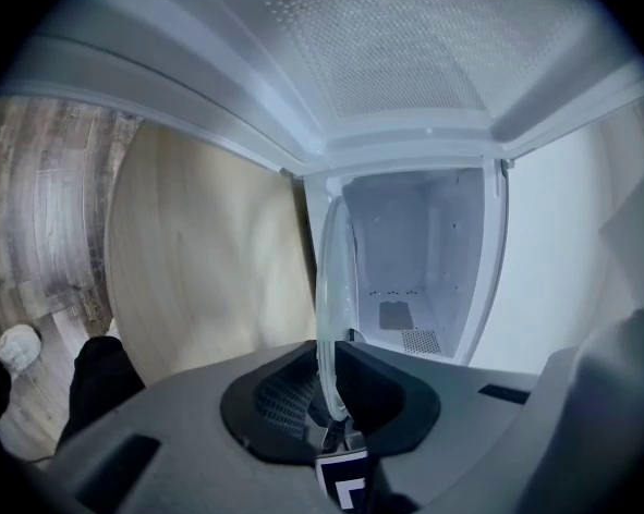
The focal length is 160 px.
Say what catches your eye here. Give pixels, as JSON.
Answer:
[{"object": "clear glass turntable plate", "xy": [331, 291]}]

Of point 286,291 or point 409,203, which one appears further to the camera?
point 409,203

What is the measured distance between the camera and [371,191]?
0.383 meters

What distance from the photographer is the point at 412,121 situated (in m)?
0.088

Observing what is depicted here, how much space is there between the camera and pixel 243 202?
12.4cm

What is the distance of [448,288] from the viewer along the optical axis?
0.260 meters

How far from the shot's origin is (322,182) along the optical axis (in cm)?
17.8

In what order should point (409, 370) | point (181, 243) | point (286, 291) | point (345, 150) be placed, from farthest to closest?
point (286, 291) → point (345, 150) → point (181, 243) → point (409, 370)

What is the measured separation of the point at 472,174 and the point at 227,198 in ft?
0.835

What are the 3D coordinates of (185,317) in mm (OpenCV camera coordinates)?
(-81, 35, 79)

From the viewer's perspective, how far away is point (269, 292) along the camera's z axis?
15.6cm

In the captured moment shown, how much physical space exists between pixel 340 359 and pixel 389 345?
0.218 metres

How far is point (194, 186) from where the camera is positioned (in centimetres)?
8.4

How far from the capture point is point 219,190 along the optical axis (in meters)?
0.102

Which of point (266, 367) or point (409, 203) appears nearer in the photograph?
point (266, 367)

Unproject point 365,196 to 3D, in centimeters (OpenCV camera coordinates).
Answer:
(10.9, -15.4, 39.5)

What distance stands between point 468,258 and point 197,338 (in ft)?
0.984

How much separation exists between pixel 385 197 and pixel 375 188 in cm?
3.3
